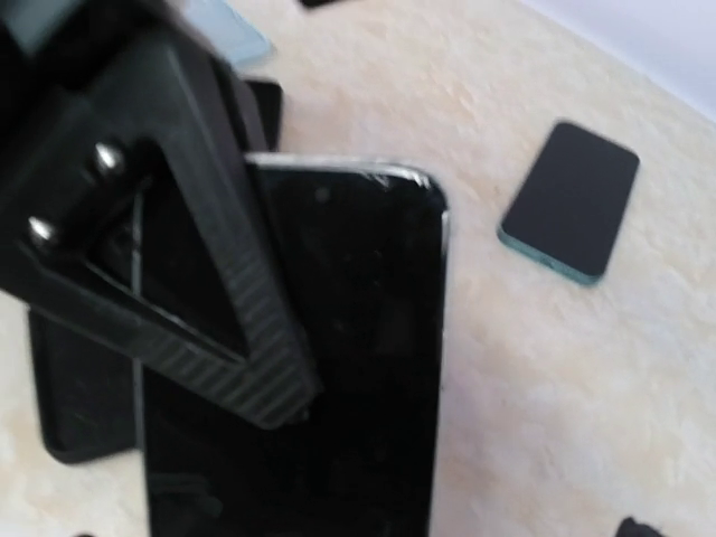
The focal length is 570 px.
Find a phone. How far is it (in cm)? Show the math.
Position in the image: (563, 218)
Edges: (527, 177), (620, 224)
Size in the image = √((620 − 527)² + (224 − 177)²) = 104 px
True size ≈ 6.8 cm
Distance = focal length × true size ÷ size in the image = 570 × 6.8 ÷ 104 = 37.3 cm
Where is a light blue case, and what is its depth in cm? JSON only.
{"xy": [242, 45], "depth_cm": 43.1}
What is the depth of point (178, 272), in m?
0.12
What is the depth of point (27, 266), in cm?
10.6
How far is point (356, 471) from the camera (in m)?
0.12
